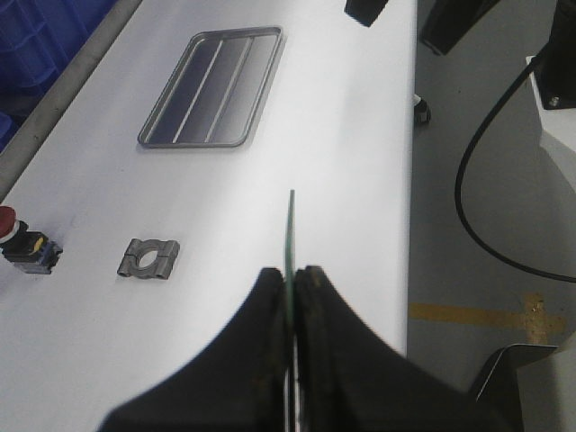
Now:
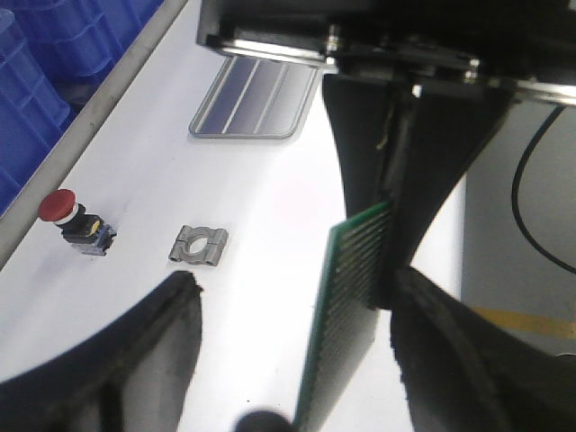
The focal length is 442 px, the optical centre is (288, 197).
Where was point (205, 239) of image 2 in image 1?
[155, 252]
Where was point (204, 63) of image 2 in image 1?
[154, 71]
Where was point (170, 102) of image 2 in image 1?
[119, 112]
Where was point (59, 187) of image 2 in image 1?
[1, 204]
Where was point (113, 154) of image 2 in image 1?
[59, 167]
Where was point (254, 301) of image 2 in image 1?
[206, 313]
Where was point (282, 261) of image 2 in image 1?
[234, 271]
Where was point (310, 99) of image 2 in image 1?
[261, 106]
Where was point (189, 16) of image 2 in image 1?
[138, 24]
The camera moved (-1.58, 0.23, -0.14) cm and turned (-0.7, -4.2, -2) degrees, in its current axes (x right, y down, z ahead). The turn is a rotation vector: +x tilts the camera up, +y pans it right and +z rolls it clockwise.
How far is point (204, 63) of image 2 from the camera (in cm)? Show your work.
Match in image 1: (154, 71)
Lens distortion: small
With the camera's turn undone = (154, 71) rotated by (0.7, 4.2, 2) degrees = (193, 64)
Parallax in x = 193 − 204 = -11 px
Pixels from centre = 193 − 288 = -95 px
Depth = (focal length × move right − pixels from centre × move ahead) ÷ parallax = (442 × (-1.58) − (-95) × (-0.14)) ÷ (-11) = (-698.36 − 13.3) ÷ (-11) = -711.66 ÷ (-11) = 64.7 cm
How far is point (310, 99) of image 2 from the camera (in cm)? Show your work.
Match in image 1: (261, 106)
Lens distortion: small
With the camera's turn undone = (261, 106) rotated by (0.7, 4.2, 2) degrees = (297, 100)
Parallax in x = 297 − 310 = -13 px
Pixels from centre = 297 − 288 = 9 px
Depth = (focal length × move right − pixels from centre × move ahead) ÷ parallax = (442 × (-1.58) − 9 × (-0.14)) ÷ (-13) = (-698.36 − (-1.26)) ÷ (-13) = -697.1 ÷ (-13) = 53.6 cm
